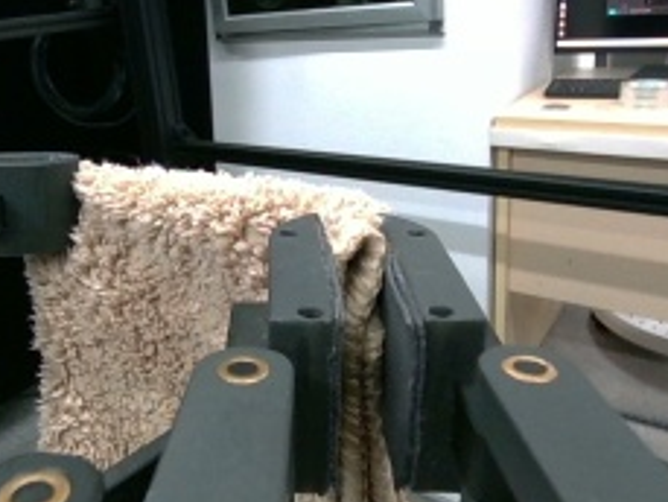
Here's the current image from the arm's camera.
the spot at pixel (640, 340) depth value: 1.72 m.
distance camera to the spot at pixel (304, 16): 1.47 m.
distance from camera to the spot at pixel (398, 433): 0.09 m.
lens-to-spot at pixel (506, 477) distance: 0.06 m.
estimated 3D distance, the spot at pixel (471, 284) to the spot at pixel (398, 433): 1.47 m.
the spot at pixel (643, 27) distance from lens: 1.50 m.
